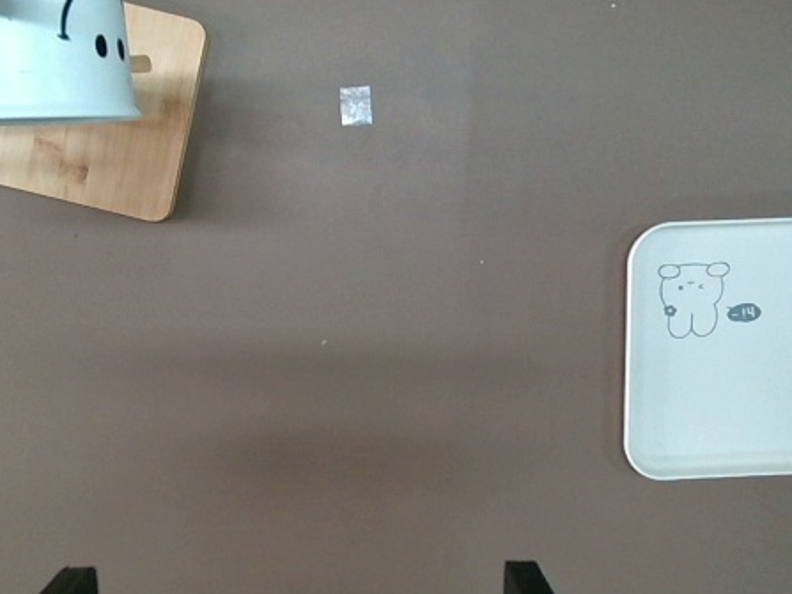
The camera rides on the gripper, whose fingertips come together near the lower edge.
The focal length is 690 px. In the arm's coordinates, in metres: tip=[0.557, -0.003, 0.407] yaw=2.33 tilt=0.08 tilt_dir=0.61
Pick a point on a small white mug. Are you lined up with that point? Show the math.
Small white mug: pixel (15, 38)
Spot straight below the gripper: (343, 310)
Gap right in the image ≈ -0.109 m
Gap up in the image ≈ 0.150 m
Image right, in the arm's axes = (cos(yaw), sin(yaw)) = (cos(2.33), sin(2.33)) = (-0.688, 0.725)
Image up, in the arm's axes = (-sin(yaw), cos(yaw)) = (-0.725, -0.688)
Move = gap right × image right + gap up × image up = -0.109 × (-0.688, 0.725) + 0.150 × (-0.725, -0.688) = (-0.034, -0.182) m
Goal = tip + move = (0.557, -0.003) + (-0.034, -0.182) = (0.523, -0.185) m
Distance to move = √((-0.034)² + (-0.182)²) = 0.185 m
Lined up (within 0.02 m)? 0.185 ≥ 0.02, so no
